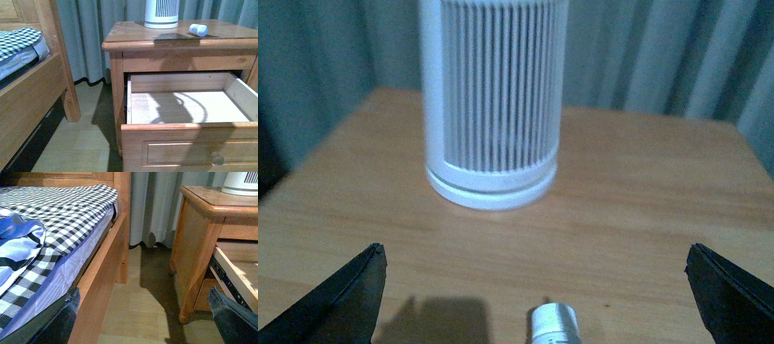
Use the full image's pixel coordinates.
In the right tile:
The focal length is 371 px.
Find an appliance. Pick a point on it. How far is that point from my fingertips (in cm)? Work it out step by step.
Where the fingertips would meet: at (533, 257), depth ~ 10.0 cm
Appliance: at (491, 86), depth ~ 25.9 cm
Ahead = object depth - fingertip depth = 25.9 - 10.0 = 15.9 cm
Right of the fingertips ~ -1.7 cm
Down from the fingertips ~ -8.4 cm
Distance = sqrt(ahead**2 + right**2 + down**2) = sqrt(15.9**2 + (-1.7)**2 + (-8.4)**2) = 18.1 cm
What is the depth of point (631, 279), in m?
0.260
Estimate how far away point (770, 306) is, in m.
0.074
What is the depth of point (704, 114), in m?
0.562
